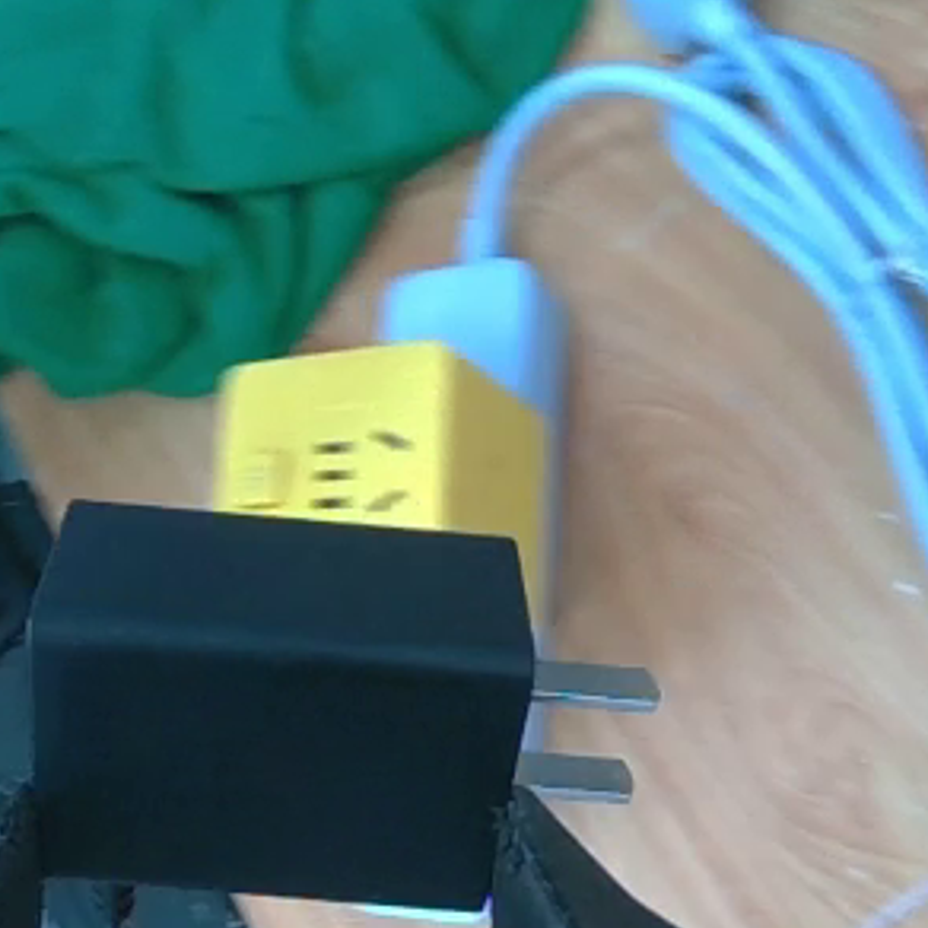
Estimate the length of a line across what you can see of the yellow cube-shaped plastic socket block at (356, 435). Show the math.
Physical span ≈ 8.1 cm
Endpoints: (223, 392), (543, 496)
Apparent span = √((543 − 223)² + (496 − 392)²) = 336 px
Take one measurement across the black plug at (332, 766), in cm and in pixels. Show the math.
Physical span ≈ 3.8 cm
Endpoints: (321, 896), (353, 526)
Apparent span = √((353 − 321)² + (896 − 526)²) = 371 px
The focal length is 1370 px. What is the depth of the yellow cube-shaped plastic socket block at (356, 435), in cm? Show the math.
Depth = focal length × physical span / apparent span = 1370 × 8.1 / 336 = 33.0 cm
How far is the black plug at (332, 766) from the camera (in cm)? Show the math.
Depth = focal length × physical span / apparent span = 1370 × 3.8 / 371 = 14.0 cm
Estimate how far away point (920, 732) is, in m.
0.312
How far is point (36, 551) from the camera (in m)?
0.477
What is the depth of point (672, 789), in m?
0.341
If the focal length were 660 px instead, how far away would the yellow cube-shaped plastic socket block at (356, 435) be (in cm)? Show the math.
Depth = focal length × physical span / apparent span = 660 × 8.1 / 336 = 15.9 cm
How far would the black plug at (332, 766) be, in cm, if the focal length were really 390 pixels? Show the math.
Depth = focal length × physical span / apparent span = 390 × 3.8 / 371 = 4.0 cm
